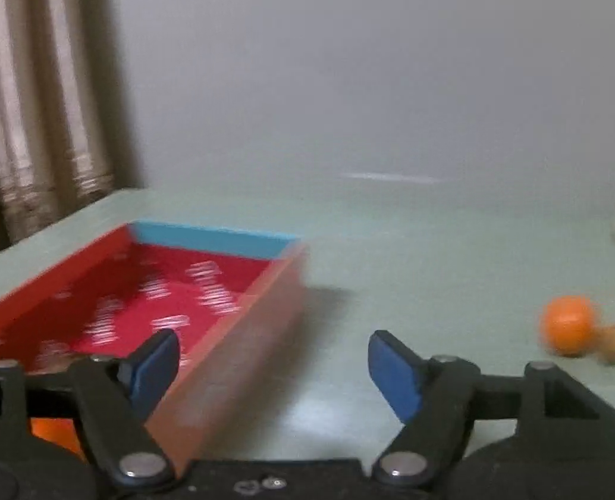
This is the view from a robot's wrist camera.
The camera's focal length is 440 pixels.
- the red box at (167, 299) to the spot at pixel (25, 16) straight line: 60.3 cm
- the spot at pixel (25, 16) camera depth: 56.8 cm
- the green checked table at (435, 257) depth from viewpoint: 40.1 cm
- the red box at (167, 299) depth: 36.5 cm
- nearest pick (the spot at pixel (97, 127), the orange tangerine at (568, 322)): the orange tangerine at (568, 322)
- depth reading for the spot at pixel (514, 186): 48.9 cm
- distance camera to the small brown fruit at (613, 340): 23.0 cm
